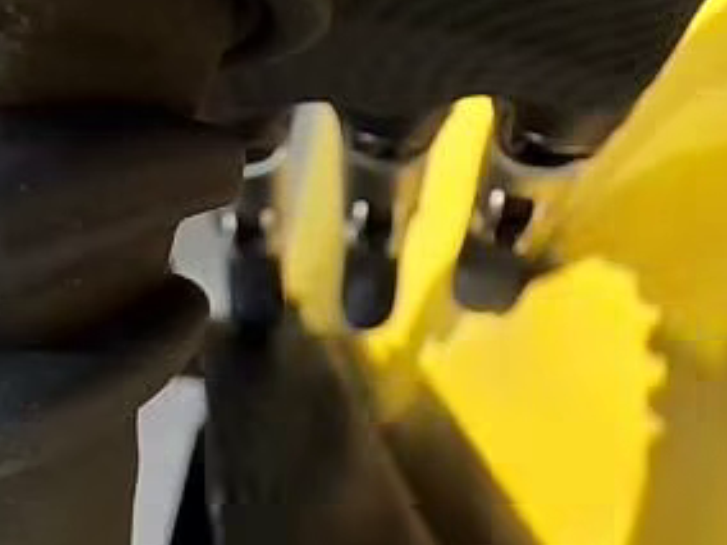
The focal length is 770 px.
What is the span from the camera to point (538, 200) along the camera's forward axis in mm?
133

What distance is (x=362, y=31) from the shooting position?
8.1cm

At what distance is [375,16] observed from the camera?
79 millimetres

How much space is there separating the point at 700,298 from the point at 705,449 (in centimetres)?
2.6

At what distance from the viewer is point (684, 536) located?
0.131 metres

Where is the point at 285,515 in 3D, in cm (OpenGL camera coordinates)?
(-1.3, -4.2, -13.0)

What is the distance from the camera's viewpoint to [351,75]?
0.089 meters

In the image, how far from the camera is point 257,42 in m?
0.072

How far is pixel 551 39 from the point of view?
0.086 metres

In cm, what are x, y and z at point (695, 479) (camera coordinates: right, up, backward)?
(5.5, -3.5, -13.3)

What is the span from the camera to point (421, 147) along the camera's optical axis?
0.436 ft

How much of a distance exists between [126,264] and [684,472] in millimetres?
109

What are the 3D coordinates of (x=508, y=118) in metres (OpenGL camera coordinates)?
(0.020, 0.021, -0.117)

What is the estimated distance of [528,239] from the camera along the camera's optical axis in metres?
0.154

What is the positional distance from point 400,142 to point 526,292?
0.064 metres

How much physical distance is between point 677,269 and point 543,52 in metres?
0.072
